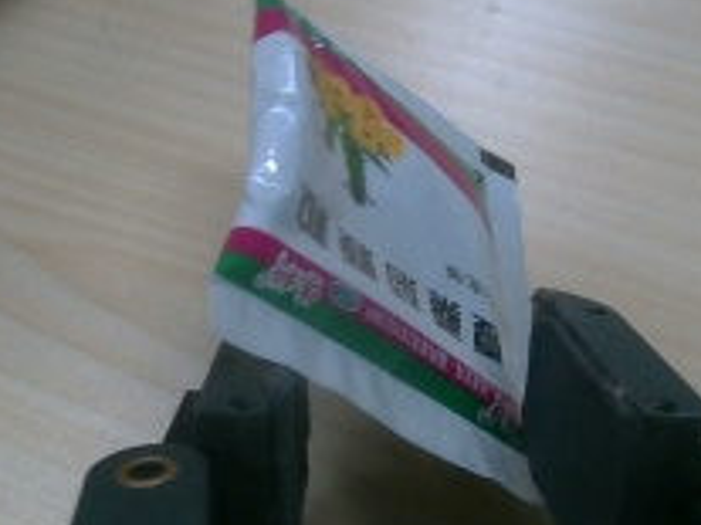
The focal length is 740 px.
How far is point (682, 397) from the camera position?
71 mm

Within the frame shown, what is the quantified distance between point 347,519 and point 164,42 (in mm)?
125

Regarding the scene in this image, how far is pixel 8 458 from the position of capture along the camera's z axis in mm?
117

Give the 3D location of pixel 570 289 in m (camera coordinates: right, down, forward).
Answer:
(0.043, 0.005, 0.145)

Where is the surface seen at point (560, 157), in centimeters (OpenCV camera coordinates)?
(4.7, -2.3, 16.7)

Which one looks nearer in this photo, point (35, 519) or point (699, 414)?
point (699, 414)

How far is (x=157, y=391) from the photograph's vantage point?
126mm

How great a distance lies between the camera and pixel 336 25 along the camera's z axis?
7.51 inches

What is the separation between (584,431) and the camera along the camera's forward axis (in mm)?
79

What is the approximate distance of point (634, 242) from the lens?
153 millimetres

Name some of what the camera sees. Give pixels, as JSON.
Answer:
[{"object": "white sachet", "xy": [380, 262]}]

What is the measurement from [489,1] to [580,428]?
15.2cm

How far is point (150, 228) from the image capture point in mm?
147

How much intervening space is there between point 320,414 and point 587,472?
5.6cm

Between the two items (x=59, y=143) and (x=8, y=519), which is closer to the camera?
(x=8, y=519)

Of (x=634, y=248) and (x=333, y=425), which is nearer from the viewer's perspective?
(x=333, y=425)

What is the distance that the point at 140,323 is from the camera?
5.27 inches

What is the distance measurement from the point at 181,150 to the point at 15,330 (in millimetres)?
52
